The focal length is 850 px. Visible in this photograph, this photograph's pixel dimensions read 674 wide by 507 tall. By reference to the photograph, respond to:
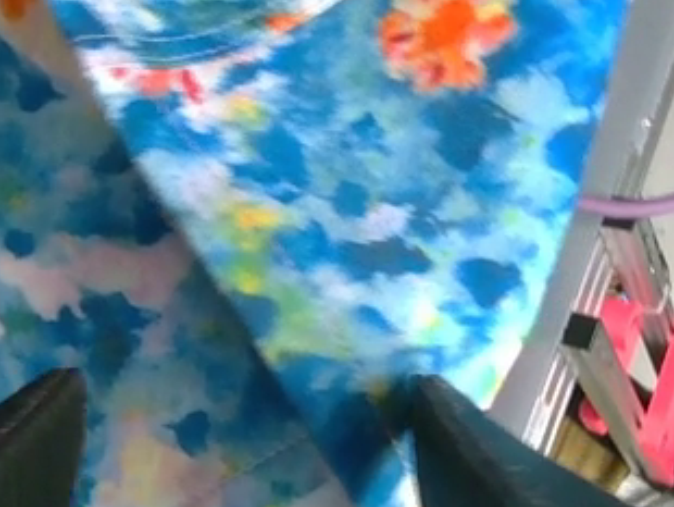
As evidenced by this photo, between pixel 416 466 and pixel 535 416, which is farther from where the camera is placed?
pixel 535 416

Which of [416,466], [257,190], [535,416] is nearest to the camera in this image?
[416,466]

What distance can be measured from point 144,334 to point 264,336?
0.037m

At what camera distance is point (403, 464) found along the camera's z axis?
14.3cm

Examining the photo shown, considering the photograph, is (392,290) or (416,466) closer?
(416,466)

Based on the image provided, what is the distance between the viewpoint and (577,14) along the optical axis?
0.163m

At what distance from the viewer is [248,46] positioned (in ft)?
0.522

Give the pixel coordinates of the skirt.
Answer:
(279,105)

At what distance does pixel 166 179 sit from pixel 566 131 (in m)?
0.076

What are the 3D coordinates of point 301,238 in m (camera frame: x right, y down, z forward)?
(-0.006, -0.003, 0.148)

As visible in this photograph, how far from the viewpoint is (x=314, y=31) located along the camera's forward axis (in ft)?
0.539

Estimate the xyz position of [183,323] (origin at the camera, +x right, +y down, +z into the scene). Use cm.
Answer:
(-3.0, 1.3, 16.2)

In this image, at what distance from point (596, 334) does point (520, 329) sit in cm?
55.7

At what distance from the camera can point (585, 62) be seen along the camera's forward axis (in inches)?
6.43

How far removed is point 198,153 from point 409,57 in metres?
0.048

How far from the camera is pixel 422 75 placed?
164 mm

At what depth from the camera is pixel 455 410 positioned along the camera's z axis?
0.386 ft

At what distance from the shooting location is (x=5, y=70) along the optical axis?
0.164 meters
